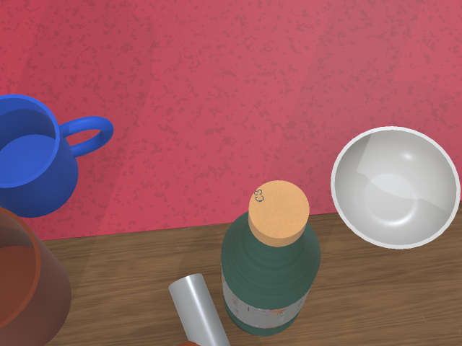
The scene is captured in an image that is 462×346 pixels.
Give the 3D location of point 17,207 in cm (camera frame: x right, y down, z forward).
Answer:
(-16.1, 2.6, 61.8)

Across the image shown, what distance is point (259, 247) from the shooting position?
0.43m

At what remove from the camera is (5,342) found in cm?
55.0

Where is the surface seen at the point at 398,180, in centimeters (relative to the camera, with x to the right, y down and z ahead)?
(13.2, 0.6, 64.8)

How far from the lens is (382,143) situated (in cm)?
64.5

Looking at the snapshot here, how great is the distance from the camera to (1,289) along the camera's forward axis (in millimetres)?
620

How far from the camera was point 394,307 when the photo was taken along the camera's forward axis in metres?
0.62

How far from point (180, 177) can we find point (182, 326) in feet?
0.39

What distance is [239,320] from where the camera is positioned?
0.58 meters

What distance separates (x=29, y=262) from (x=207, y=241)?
0.449ft

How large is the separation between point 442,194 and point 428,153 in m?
0.03

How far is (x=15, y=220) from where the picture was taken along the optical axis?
1.751 ft

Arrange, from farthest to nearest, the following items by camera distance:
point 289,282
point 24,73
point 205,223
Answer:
point 24,73
point 205,223
point 289,282

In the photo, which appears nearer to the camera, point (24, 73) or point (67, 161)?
point (67, 161)

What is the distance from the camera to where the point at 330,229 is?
641 mm

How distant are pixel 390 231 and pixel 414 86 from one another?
0.13 metres

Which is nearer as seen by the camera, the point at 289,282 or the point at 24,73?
the point at 289,282
